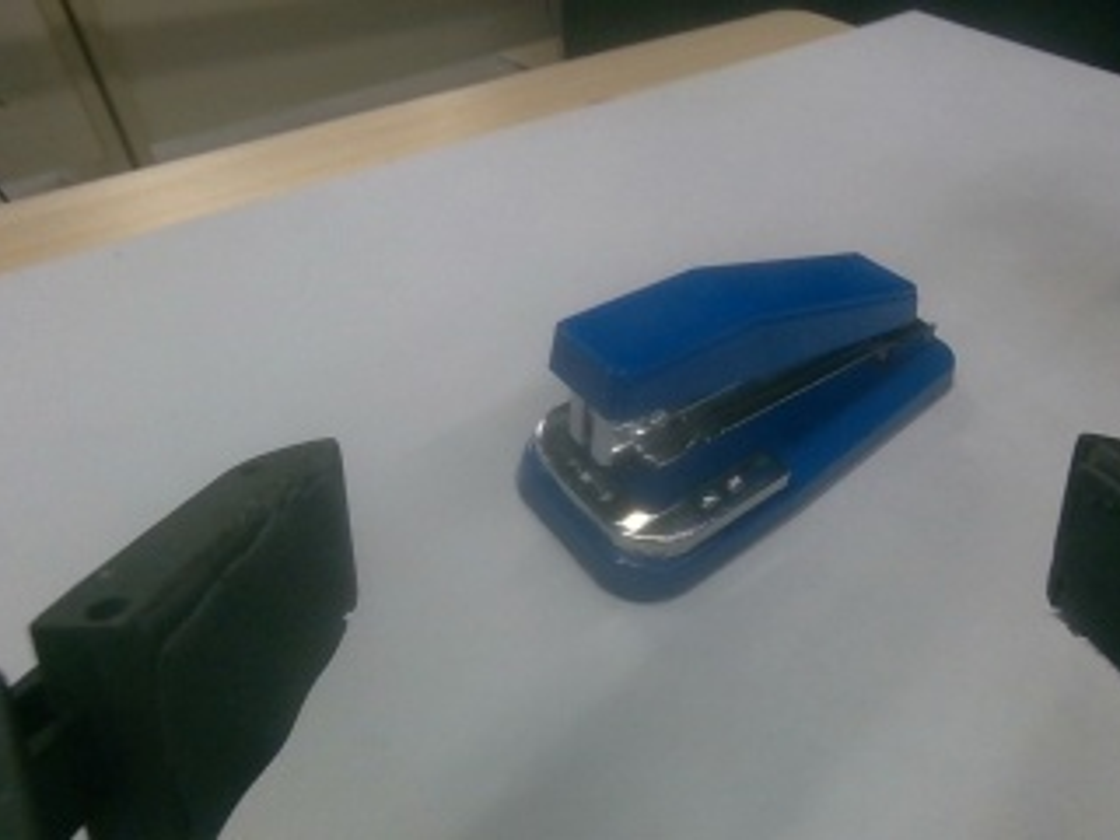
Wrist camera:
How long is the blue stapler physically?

11.6 centimetres

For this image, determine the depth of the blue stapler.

17.5 centimetres

